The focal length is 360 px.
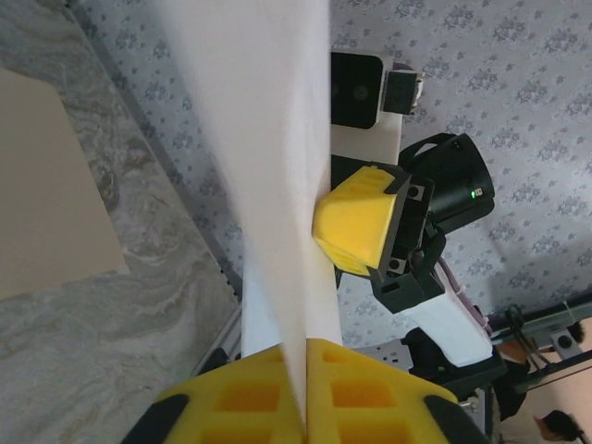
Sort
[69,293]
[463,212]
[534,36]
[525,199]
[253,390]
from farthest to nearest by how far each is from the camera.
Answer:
[525,199] → [534,36] → [69,293] → [463,212] → [253,390]

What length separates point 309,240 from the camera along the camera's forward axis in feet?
0.48

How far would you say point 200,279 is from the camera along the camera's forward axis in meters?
0.70

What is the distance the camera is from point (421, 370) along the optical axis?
49.0 cm

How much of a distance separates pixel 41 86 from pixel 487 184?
62.0 centimetres

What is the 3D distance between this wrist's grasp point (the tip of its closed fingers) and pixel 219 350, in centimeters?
62.0

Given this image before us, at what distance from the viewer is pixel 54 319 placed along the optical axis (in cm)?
42.1

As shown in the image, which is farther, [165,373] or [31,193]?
[165,373]

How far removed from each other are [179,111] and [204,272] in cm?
34.8

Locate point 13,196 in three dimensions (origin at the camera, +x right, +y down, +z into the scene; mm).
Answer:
(-349, -32, 436)

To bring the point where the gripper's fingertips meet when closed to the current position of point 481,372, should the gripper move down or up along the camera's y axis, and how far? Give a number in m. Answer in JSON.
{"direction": "down", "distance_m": 0.153}

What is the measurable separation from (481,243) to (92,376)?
0.71 metres

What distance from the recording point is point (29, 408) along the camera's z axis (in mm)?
365

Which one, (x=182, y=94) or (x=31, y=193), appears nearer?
(x=31, y=193)

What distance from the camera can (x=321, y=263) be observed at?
0.538 feet

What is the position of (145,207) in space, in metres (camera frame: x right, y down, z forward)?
(-0.276, -0.027, 0.644)

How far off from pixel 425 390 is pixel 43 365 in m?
0.46

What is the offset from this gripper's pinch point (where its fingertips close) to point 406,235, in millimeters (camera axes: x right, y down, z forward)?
(62, -27, 123)

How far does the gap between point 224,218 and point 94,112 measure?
32.9cm

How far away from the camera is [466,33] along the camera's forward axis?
639mm

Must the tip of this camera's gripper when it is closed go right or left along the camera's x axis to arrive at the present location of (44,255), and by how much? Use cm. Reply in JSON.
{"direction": "left", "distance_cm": 31.5}

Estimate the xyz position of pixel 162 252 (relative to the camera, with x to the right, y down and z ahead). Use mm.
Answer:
(-243, 53, 637)

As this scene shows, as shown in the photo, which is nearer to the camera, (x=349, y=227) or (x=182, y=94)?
(x=349, y=227)

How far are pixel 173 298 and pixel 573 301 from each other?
0.78 meters

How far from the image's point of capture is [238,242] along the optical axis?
0.84 m

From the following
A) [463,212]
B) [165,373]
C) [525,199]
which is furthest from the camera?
[525,199]

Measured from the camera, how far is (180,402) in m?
0.06
